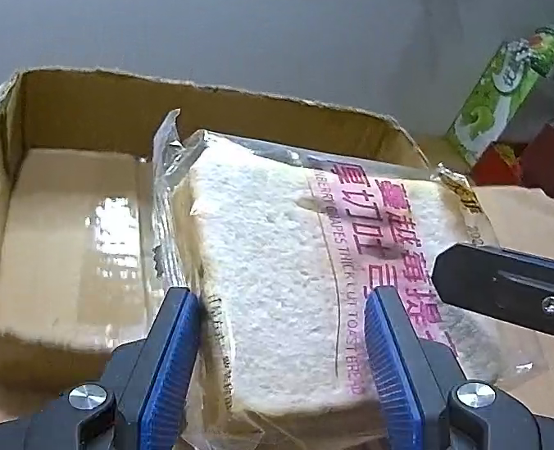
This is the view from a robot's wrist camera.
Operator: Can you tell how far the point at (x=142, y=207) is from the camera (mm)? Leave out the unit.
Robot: 298
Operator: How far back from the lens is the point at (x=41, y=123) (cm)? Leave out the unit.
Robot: 28.1
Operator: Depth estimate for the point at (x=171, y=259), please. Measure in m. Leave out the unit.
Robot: 0.140
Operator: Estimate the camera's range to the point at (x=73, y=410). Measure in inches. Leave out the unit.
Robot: 2.9
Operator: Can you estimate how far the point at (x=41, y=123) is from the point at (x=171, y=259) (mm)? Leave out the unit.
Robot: 196
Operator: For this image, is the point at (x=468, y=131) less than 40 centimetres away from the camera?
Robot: nope
